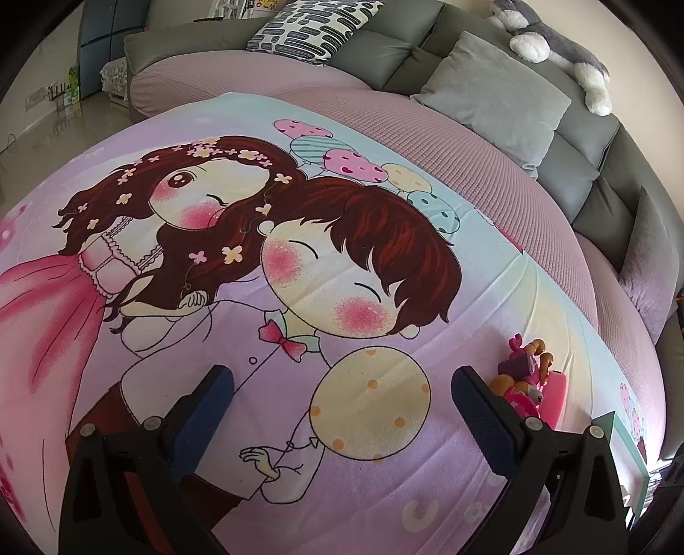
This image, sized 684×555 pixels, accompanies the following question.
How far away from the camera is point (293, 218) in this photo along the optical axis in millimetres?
168

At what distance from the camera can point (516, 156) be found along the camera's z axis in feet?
1.658

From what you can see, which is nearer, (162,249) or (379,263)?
(162,249)

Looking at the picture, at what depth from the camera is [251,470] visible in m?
0.092

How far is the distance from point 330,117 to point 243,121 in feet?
0.511

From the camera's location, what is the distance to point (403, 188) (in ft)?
0.758

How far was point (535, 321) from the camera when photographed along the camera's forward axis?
192mm

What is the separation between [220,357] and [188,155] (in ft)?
0.575

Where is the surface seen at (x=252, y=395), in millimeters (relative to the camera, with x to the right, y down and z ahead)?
(-41, 47, 111)

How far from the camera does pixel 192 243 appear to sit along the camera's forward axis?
13.9 centimetres

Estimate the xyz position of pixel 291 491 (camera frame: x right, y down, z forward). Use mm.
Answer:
(-22, 88, 91)

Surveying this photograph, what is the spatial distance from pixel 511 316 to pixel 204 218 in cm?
24.2

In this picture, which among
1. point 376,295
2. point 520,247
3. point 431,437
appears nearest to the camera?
point 431,437

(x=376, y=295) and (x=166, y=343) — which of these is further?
(x=376, y=295)

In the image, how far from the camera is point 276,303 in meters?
0.138

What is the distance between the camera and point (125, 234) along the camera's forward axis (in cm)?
12.6

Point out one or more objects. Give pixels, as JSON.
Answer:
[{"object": "patterned pillow", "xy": [308, 25]}, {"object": "plush animal", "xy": [555, 46]}]

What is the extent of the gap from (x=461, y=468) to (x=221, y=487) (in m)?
0.126
